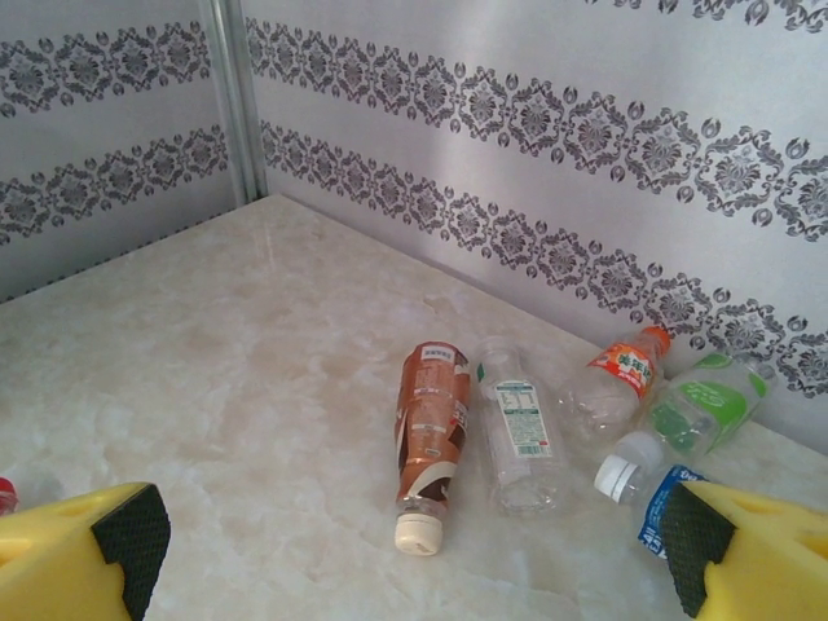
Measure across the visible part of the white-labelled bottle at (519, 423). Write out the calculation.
Physical size ≈ 5.6 cm
Opposite edges: (484, 429), (555, 417)
Size in the image = √((555 − 484)² + (429 − 417)²) = 72 px
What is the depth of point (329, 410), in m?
0.456
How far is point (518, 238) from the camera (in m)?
0.557
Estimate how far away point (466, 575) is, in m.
0.347
